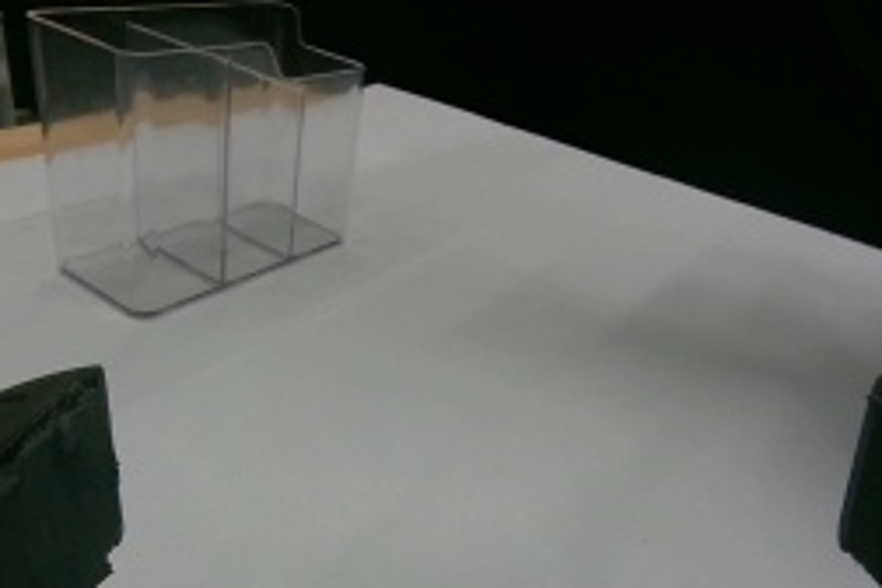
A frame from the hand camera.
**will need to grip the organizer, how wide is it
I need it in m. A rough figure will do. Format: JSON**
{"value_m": 0.13}

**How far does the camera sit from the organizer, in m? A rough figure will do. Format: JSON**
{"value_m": 0.27}

